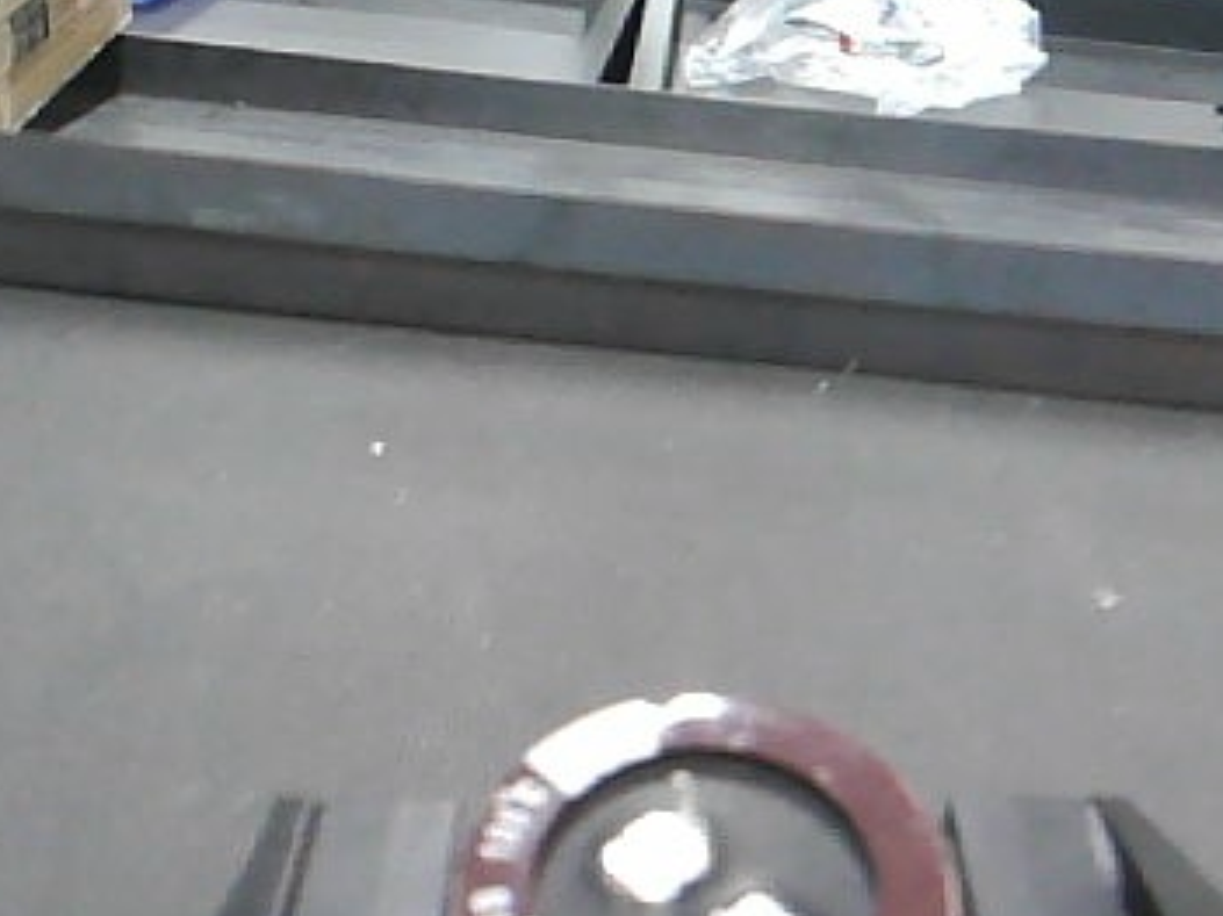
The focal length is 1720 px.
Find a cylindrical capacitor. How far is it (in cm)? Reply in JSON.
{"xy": [705, 896], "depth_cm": 10.2}
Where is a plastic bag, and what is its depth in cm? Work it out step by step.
Pixel: (844, 22)
Opposite edges: (729, 10), (1040, 51)
Size in pixels = sqrt((1040 - 729)**2 + (51 - 10)**2) = 314 px
Real size ~ 26.8 cm
Depth = focal length * real size / size in pixels = 1720 * 26.8 / 314 = 146.8 cm
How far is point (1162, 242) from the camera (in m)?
1.001
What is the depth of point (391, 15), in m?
1.631
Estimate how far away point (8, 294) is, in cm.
81.1
